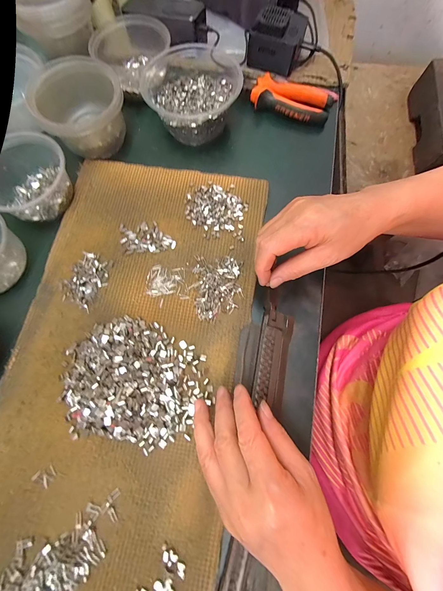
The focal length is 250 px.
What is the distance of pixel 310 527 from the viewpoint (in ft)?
0.550

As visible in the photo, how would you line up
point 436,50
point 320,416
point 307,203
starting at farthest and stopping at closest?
point 436,50 > point 320,416 > point 307,203

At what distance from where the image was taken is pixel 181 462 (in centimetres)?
24.6

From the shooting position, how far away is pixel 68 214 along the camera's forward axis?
1.101 ft

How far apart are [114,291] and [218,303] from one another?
0.128 metres

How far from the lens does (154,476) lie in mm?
244

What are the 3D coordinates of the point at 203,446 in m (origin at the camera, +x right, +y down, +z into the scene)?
(-0.015, 0.126, 0.205)

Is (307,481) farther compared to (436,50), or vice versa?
(436,50)

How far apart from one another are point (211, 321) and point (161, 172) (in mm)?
228

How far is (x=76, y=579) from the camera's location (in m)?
0.217

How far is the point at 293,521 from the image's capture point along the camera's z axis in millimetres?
162

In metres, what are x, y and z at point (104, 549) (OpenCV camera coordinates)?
(-0.107, 0.232, 0.225)

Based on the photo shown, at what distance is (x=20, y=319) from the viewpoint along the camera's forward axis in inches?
12.51

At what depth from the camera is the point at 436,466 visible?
158mm

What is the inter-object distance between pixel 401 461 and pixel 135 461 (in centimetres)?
23.1

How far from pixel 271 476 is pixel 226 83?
0.469 meters

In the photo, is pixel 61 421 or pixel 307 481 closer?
pixel 307 481

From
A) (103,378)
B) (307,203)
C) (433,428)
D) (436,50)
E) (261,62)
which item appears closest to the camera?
(433,428)

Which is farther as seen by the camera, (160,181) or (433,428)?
(160,181)

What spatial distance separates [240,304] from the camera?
0.293 metres

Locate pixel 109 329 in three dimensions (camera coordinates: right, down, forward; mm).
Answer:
(-129, 39, 283)

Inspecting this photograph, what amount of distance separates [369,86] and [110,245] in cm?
51.5

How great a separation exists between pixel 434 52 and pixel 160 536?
920mm
